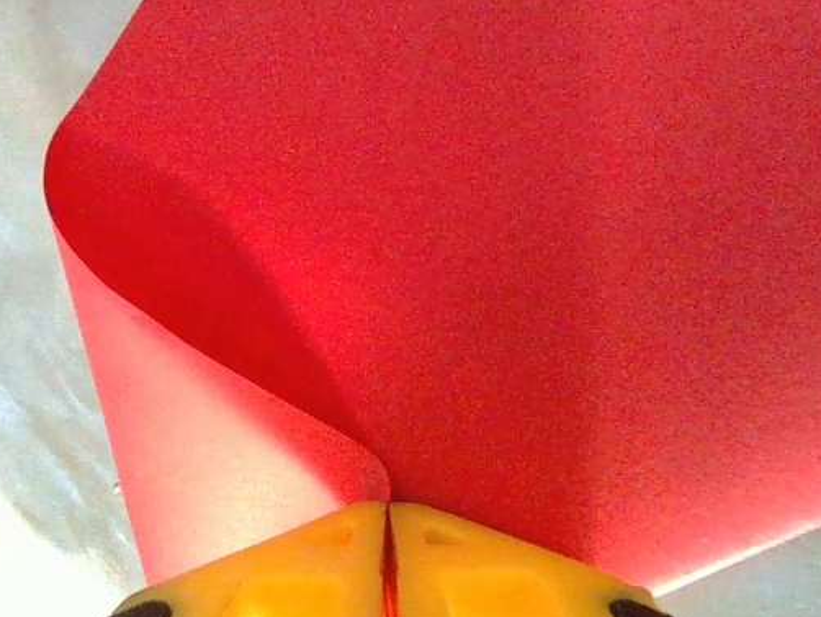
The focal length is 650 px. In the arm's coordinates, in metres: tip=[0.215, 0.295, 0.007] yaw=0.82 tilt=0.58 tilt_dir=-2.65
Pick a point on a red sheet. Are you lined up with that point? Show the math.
Red sheet: at (511, 190)
Where the gripper would land: (397, 534)
Gap right in the image ≈ 0.015 m
Gap up in the image ≈ 0.051 m
Image right, in the arm's axes = (cos(yaw), sin(yaw)) = (cos(0.82), sin(0.82)) = (0.682, 0.731)
Image up, in the arm's axes = (-sin(yaw), cos(yaw)) = (-0.731, 0.682)
Move = gap right × image right + gap up × image up = 0.015 × (0.682, 0.731) + 0.051 × (-0.731, 0.682) = (-0.027, 0.046) m
Target = tip + move = (0.215, 0.295) + (-0.027, 0.046) = (0.188, 0.341) m
Distance to move = √((-0.027)² + 0.046²) = 0.053 m
Lined up (within 0.02 m)? 0.053 ≥ 0.02, so no
